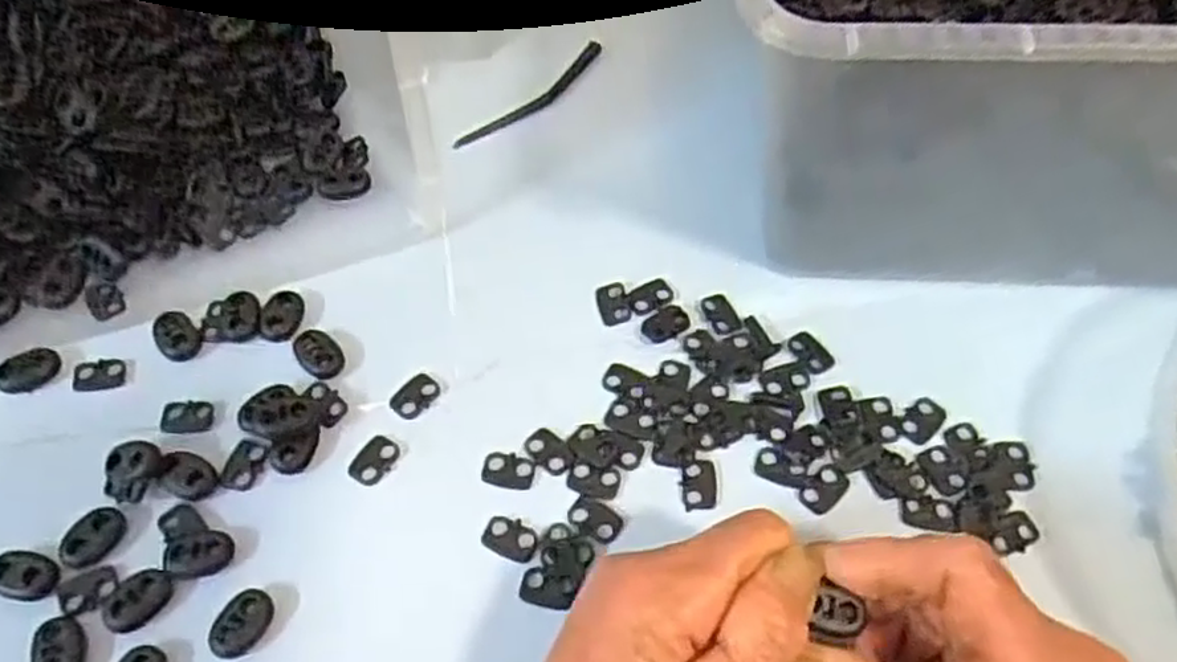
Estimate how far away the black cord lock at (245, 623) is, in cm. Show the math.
Edges: (266, 591), (217, 656)
Real size ≈ 2.6 cm
Size in pixels = √((266 − 217)² + (656 − 591)²) = 81 px
Focal length ≈ 910 px
Distance from the camera = focal length × real size ÷ size in pixels = 910 × 2.6 ÷ 81 = 29.2 cm
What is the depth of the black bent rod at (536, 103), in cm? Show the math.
Edges: (458, 148), (600, 43)
Real size ≈ 8.0 cm
Size in pixels = √((600 − 458)² + (148 − 43)²) = 177 px
Distance from the camera = focal length × real size ÷ size in pixels = 910 × 8.0 ÷ 177 = 41.1 cm
